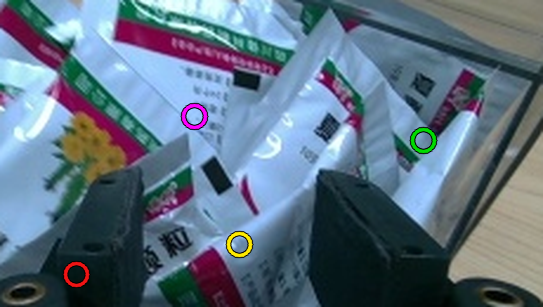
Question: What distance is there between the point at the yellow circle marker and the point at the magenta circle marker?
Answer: around 58 mm

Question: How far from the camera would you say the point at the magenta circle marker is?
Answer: around 151 mm

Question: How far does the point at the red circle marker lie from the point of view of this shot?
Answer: around 66 mm

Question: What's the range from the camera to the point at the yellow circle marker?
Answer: around 104 mm

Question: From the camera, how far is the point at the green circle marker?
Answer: around 170 mm

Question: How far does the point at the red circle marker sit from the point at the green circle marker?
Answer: around 128 mm

